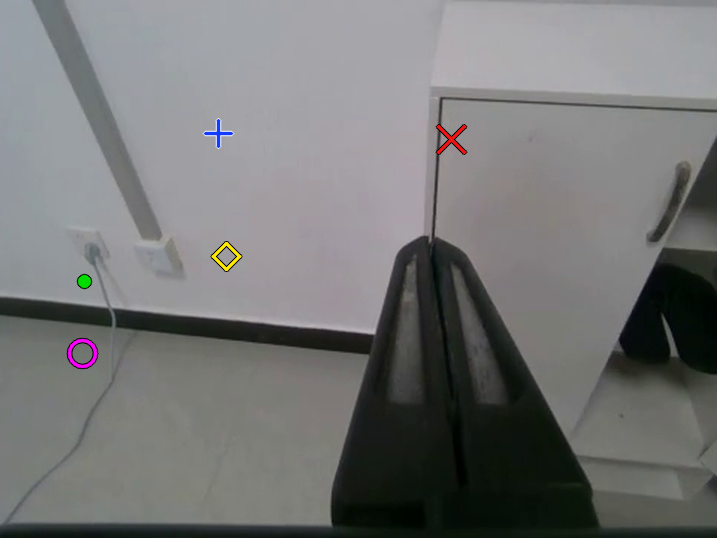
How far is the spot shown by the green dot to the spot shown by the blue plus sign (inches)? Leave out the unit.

22

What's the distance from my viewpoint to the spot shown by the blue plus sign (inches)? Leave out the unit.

31

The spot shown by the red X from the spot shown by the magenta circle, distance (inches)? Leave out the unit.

41

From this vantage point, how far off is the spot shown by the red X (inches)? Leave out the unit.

17

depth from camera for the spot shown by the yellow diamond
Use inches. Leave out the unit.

38

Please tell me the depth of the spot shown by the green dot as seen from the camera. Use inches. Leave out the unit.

44

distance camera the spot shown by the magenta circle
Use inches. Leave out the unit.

45

